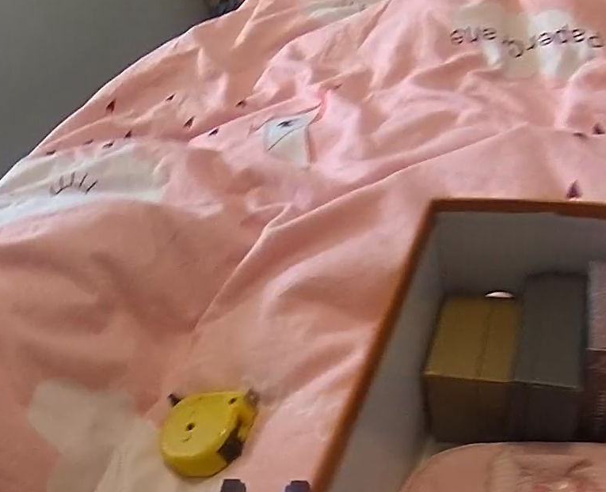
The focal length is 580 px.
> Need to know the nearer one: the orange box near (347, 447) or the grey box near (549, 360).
The orange box.
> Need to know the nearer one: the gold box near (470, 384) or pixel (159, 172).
The gold box near (470, 384).
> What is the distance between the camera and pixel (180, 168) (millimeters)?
Approx. 469mm.
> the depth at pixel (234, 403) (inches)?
Approx. 12.6in.
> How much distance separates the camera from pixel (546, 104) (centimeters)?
Approx. 50.6cm.
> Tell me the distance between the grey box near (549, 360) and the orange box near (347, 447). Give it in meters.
Approx. 0.105m.
